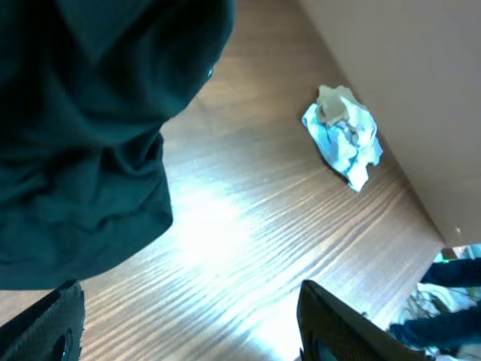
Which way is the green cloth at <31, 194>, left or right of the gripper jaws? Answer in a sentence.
To center on the green cloth at <31, 194>, the arm must translate left.
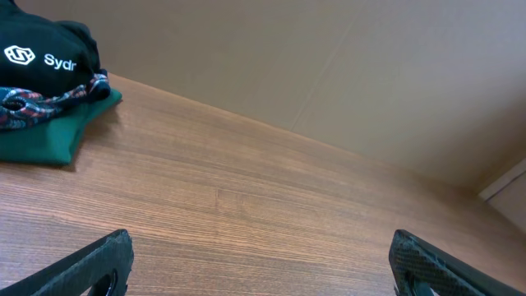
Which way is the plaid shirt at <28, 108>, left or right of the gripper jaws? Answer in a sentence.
To center on the plaid shirt, the arm must translate left.
